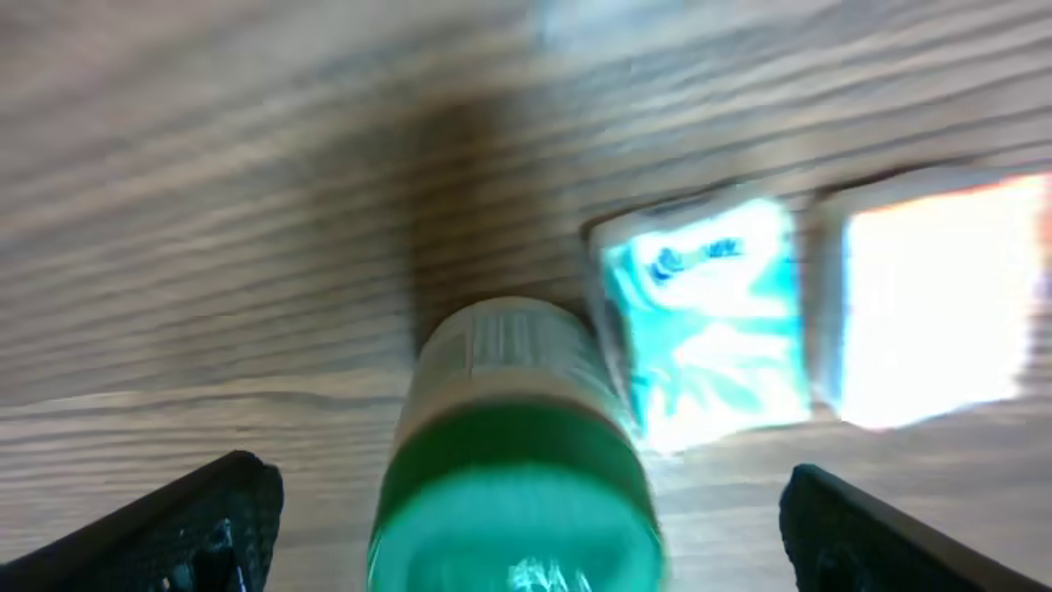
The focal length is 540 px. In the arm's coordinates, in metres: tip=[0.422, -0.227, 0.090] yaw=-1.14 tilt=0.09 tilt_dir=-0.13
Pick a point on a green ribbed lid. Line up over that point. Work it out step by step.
Green ribbed lid: pixel (516, 510)
Where the gripper would land: (520, 425)
Gap right in the picture: about -0.001 m
Gap up in the picture: about -0.013 m
Picture right, in the arm's axes = (cos(yaw), sin(yaw)) = (cos(-1.14), sin(-1.14)) = (0.418, -0.909)
Picture up, in the arm's axes = (-sin(yaw), cos(yaw)) = (0.909, 0.418)
Move = gap right * picture right + gap up * picture up = -0.001 * (0.418, -0.909) + (-0.013) * (0.909, 0.418) = (-0.012, -0.005) m
New position = tip + move = (0.422, -0.227) + (-0.012, -0.005) = (0.410, -0.232) m
Distance to move = sqrt((-0.012)^2 + (-0.005)^2) = 0.013 m
Lined up to begin with (within 0.02 m)? 0.013 < 0.02, so yes
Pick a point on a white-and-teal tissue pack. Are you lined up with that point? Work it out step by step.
White-and-teal tissue pack: pixel (696, 286)
Where the gripper would land: (520, 425)
Gap right in the picture: about 0.051 m
Gap up in the picture: about 0.015 m
Picture right, in the arm's axes = (cos(yaw), sin(yaw)) = (cos(-1.14), sin(-1.14)) = (0.418, -0.909)
Picture up, in the arm's axes = (-sin(yaw), cos(yaw)) = (0.909, 0.418)
Move = gap right * picture right + gap up * picture up = 0.051 * (0.418, -0.909) + 0.015 * (0.909, 0.418) = (0.035, -0.040) m
New position = tip + move = (0.422, -0.227) + (0.035, -0.040) = (0.457, -0.267) m
Distance to move = sqrt(0.035^2 + (-0.040)^2) = 0.053 m
Lined up (within 0.02 m)? 0.053 >= 0.02, so no
